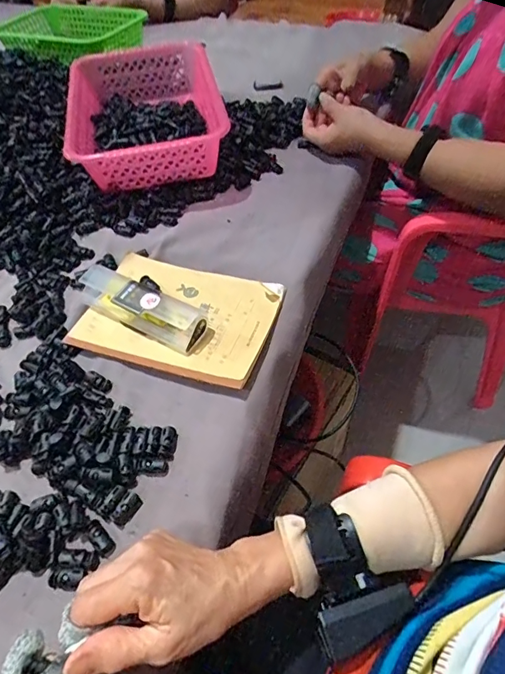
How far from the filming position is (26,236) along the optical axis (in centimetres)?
57.2

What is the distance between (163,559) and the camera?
0.953ft

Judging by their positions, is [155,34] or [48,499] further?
[155,34]

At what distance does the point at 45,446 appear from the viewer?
0.387m

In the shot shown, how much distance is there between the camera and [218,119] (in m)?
0.594

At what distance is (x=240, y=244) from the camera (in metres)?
0.554

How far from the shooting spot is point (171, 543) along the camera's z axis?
1.026 feet

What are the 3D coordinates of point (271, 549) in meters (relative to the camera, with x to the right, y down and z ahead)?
(0.013, 0.152, 0.312)

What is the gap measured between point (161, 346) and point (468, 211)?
49.8cm

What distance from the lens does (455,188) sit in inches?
27.84

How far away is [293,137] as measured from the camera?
0.689 meters

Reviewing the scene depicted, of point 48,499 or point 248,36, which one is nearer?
point 48,499

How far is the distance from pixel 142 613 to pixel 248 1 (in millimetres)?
2303

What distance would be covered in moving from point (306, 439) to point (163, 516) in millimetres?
292

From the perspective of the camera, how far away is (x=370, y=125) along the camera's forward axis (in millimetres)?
618

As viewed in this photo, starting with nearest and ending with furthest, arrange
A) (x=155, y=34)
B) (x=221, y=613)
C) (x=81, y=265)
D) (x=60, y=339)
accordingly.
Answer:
(x=221, y=613)
(x=60, y=339)
(x=81, y=265)
(x=155, y=34)

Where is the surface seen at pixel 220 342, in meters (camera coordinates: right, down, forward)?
(-0.034, 0.006, 0.460)

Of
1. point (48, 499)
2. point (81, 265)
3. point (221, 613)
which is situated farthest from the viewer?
point (81, 265)

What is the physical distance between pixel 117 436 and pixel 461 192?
645mm

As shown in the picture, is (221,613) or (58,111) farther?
(58,111)

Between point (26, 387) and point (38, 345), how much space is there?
0.058 m

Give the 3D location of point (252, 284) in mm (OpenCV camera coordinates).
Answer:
(0, -61, 506)

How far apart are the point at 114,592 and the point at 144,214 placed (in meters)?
0.447
